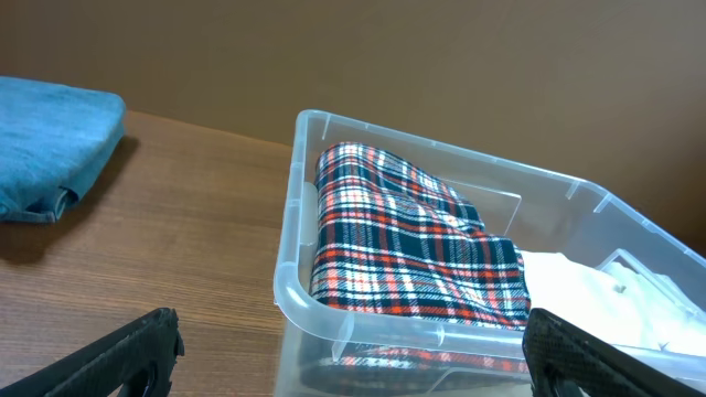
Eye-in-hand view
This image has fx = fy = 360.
Prompt: If a crop mistakenly cut the part of the blue cloth located at 60,119 out of the photo, which half was kept, left or right?
Response: right

Prompt: Between saying the blue cloth located at 60,119 is on the photo's right and saying it is on the photo's left, which is the mistake, the first or the second?
Response: the first

